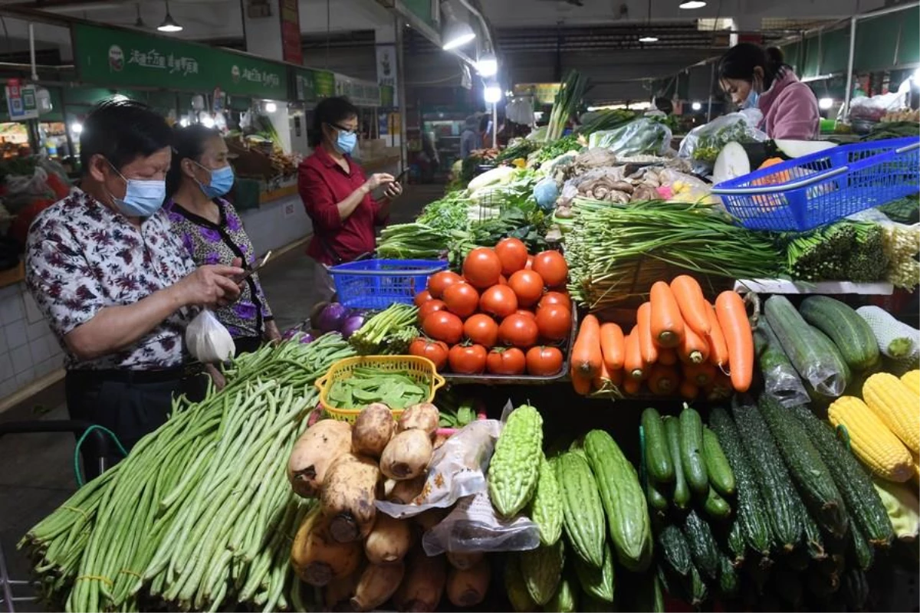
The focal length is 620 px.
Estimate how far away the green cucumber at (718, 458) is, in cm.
183.4
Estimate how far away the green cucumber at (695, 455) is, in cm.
186.9
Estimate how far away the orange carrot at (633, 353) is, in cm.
210.0
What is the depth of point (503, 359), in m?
2.31
